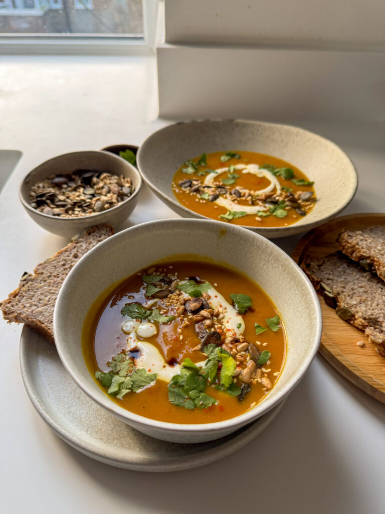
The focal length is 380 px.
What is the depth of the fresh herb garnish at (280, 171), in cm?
44.5
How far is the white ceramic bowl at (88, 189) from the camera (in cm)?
38.0
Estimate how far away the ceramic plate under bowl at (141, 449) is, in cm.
23.5
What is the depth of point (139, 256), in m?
0.274
